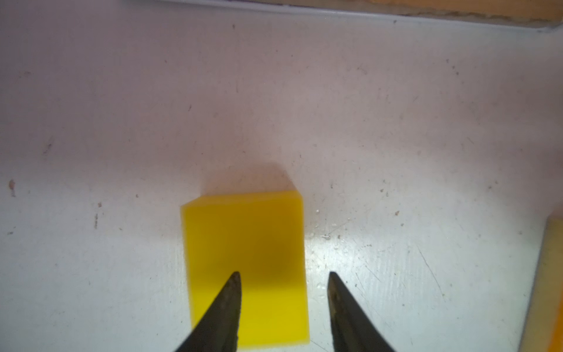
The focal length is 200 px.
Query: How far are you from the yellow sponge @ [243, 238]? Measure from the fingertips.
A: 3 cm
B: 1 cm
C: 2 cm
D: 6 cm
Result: A
